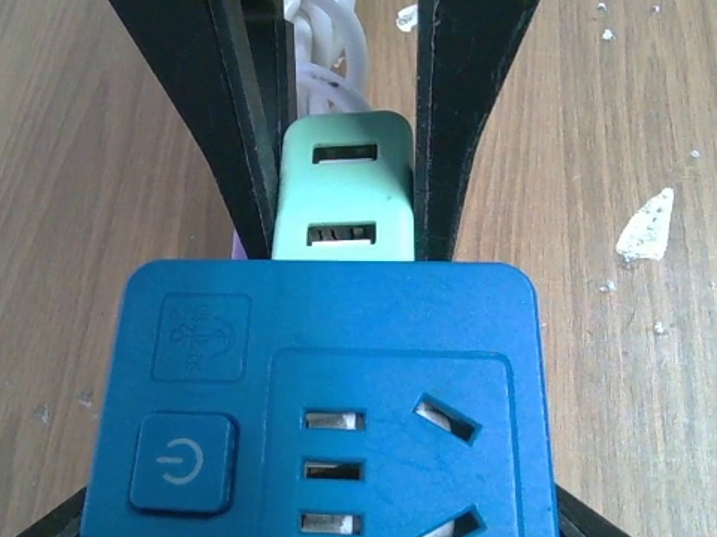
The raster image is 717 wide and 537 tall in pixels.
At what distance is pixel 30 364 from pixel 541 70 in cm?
20.1

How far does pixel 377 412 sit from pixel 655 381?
12.2 centimetres

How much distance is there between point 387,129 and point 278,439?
0.064m

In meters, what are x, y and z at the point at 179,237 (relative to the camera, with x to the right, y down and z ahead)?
(-0.061, -0.010, 0.198)

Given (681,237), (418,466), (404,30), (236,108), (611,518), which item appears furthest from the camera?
(404,30)

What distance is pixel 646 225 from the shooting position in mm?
186

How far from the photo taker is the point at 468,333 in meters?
0.079

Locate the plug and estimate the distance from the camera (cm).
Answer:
(345, 197), 10.7 cm

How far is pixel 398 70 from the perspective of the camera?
0.722ft

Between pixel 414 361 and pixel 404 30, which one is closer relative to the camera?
pixel 414 361

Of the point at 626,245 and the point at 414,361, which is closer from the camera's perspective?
the point at 414,361

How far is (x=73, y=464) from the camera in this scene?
0.168 m

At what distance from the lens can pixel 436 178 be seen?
0.102m

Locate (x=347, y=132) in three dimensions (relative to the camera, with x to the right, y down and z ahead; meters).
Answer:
(-0.002, -0.026, 0.113)

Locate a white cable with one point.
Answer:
[326,33]

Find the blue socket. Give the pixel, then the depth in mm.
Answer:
(318, 449), 72 mm

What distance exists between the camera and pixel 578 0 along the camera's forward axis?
22.6cm

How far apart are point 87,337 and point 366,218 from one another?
125 mm

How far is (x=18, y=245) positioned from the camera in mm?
203

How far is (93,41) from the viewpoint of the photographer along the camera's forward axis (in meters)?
0.242
